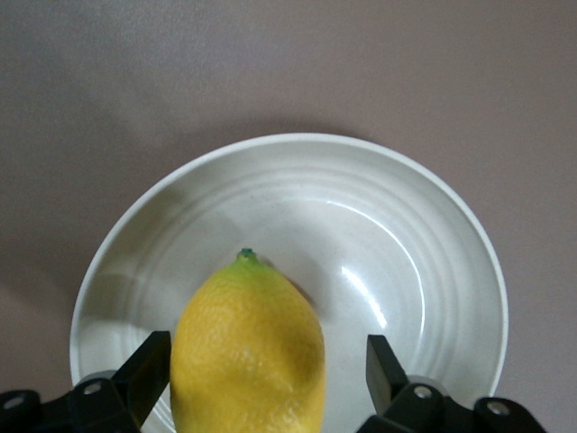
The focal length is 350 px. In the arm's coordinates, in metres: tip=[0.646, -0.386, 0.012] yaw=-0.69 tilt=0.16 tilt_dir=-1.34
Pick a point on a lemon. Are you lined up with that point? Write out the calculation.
Lemon: pixel (247, 361)
Spot straight below the gripper: (267, 334)
Offset right in the image: about -0.010 m
Offset up in the image: about 0.026 m (measured parallel to the ground, though from here the point appears below the landing spot)
Image right, in the arm's axes = (cos(yaw), sin(yaw)) = (cos(-0.69), sin(-0.69)) = (0.771, -0.637)
Image up, in the arm's axes = (-sin(yaw), cos(yaw)) = (0.637, 0.771)
Move = offset right * image right + offset up * image up = -0.010 * (0.771, -0.637) + 0.026 * (0.637, 0.771) = (0.009, 0.026) m
Target = tip + move = (0.646, -0.386) + (0.009, 0.026) = (0.655, -0.360) m
Distance to move = sqrt(0.009^2 + 0.026^2) = 0.028 m
Lined up (within 0.02 m)? 0.028 >= 0.02, so no
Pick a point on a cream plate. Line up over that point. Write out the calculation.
Cream plate: pixel (391, 257)
Spot straight below the gripper: (267, 334)
Offset right in the image: about 0.062 m
Offset up in the image: about 0.041 m
Image right, in the arm's axes = (cos(yaw), sin(yaw)) = (cos(-0.69), sin(-0.69)) = (0.771, -0.637)
Image up, in the arm's axes = (-sin(yaw), cos(yaw)) = (0.637, 0.771)
Move = offset right * image right + offset up * image up = 0.062 * (0.771, -0.637) + 0.041 * (0.637, 0.771) = (0.074, -0.008) m
Target = tip + move = (0.646, -0.386) + (0.074, -0.008) = (0.720, -0.394) m
Distance to move = sqrt(0.074^2 + (-0.008)^2) = 0.074 m
Lined up before the move (within 0.02 m)? 0.074 >= 0.02, so no
